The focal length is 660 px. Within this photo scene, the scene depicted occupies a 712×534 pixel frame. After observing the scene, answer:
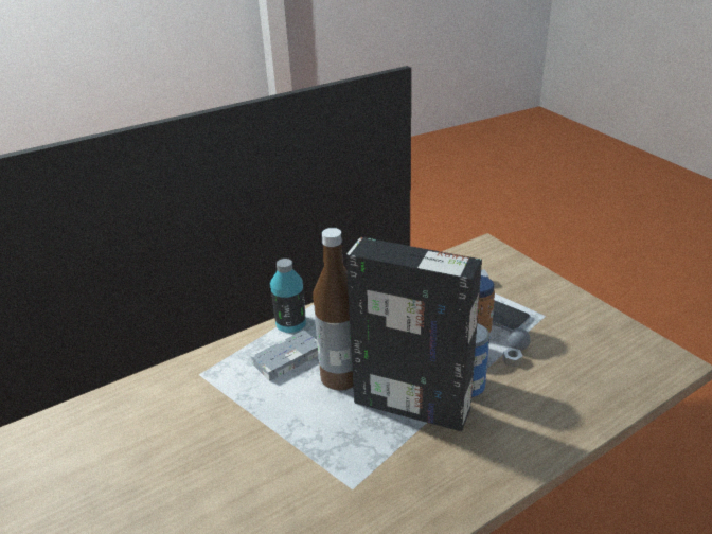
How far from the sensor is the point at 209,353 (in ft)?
4.20

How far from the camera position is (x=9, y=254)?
1353 mm

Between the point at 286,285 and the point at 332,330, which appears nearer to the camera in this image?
the point at 332,330

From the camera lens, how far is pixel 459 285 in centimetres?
93.2

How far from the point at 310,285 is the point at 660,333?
5.308ft

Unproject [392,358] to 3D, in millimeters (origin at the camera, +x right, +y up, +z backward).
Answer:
(59, -147, -1057)

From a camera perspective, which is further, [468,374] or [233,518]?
[468,374]

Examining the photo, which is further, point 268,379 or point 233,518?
point 268,379

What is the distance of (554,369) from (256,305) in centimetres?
84.2

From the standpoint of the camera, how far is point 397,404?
1.11 m

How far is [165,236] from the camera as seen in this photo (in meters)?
1.52

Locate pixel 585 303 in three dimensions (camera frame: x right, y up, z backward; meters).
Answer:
(0.480, -0.077, -1.364)

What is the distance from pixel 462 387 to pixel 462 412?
54 mm

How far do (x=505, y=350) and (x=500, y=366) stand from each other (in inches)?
1.28

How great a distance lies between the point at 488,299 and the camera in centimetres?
123.4

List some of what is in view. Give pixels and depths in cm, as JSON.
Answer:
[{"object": "bottle", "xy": [288, 298], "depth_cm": 127.8}, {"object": "box", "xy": [285, 355], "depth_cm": 123.2}, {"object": "nut", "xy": [512, 357], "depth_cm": 120.6}]

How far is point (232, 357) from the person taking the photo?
4.156ft

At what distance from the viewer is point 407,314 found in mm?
997
